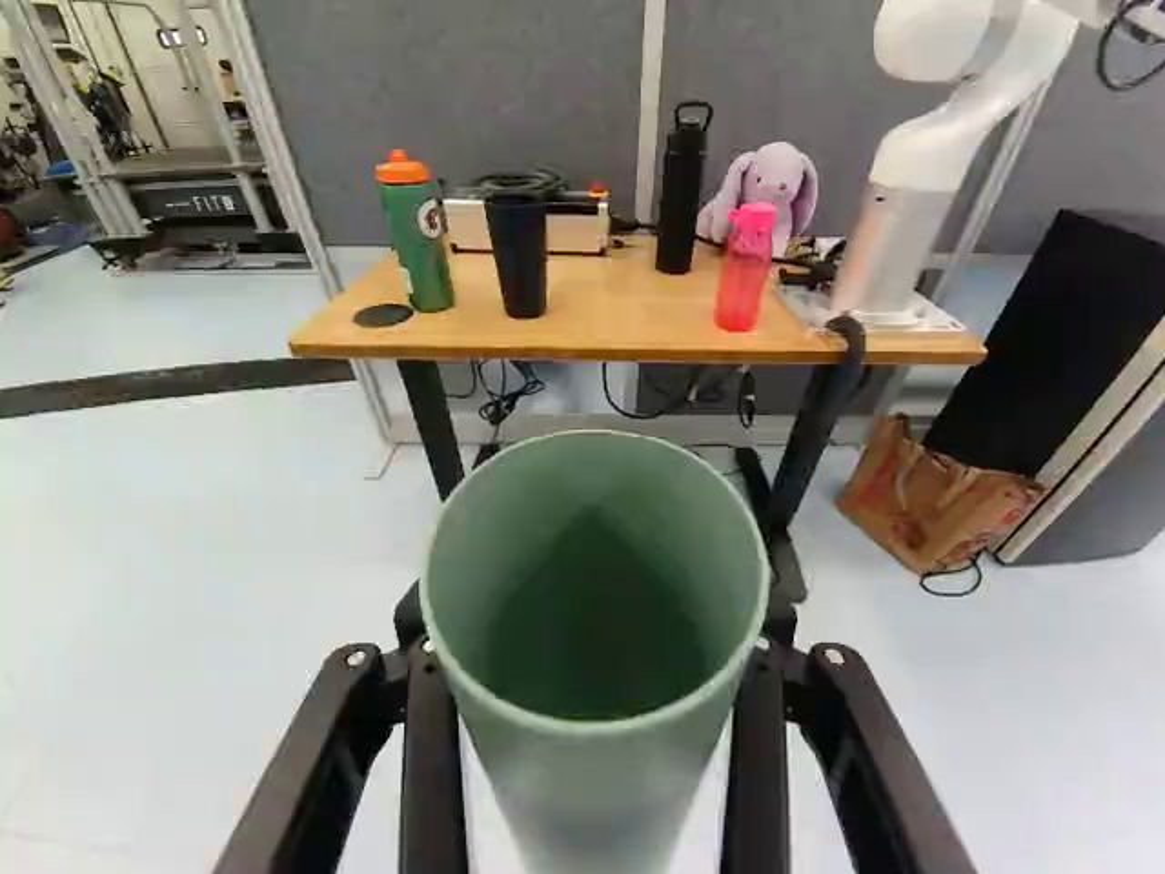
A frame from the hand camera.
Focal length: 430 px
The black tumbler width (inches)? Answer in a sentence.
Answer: The real-world width of the black tumbler is close to 3.2 inches.
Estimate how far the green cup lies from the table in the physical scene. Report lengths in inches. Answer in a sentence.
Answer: Measured point to point, the table and the green cup are 25.9 inches apart.
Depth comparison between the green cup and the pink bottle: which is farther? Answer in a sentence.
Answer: Checking the green cup against the pink bottle, the farther from the camera turns out to be the pink bottle.
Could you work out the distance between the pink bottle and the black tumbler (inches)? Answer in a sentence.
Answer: A string stretched from the pink bottle to the black tumbler would measure 13.0 inches.
